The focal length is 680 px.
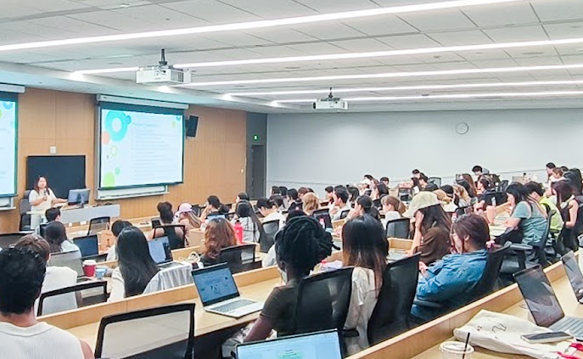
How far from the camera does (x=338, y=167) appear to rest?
19.6 m

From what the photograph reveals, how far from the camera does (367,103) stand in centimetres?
1671

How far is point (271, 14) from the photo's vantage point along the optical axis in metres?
6.68

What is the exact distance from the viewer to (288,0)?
6102mm

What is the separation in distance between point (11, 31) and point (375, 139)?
1292 centimetres

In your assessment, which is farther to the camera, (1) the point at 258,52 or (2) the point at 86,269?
(1) the point at 258,52

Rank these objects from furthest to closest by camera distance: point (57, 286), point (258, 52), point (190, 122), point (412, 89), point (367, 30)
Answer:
point (190, 122), point (412, 89), point (258, 52), point (367, 30), point (57, 286)

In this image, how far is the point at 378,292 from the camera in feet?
12.8

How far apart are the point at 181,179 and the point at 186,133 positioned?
3.64ft

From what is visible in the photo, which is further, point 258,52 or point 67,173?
point 67,173

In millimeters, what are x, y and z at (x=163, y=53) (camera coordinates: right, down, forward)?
(-1719, -1646, 9087)

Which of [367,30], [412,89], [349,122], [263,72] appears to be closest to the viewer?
[367,30]

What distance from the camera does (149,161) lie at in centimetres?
1478

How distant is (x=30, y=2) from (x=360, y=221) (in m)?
3.85

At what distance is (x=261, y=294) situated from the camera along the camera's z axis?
4463mm

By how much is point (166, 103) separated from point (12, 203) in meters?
4.59

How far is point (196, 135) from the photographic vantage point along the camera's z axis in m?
16.6

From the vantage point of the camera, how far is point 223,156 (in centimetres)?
1789

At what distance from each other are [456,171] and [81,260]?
14.1 metres

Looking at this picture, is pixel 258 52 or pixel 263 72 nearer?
pixel 258 52

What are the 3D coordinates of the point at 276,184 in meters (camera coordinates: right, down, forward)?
(-0.50, 0.18, 20.04)

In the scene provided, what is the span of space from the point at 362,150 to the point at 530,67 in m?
8.81

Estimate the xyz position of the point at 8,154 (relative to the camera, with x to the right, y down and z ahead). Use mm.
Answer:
(-4873, -439, 11346)
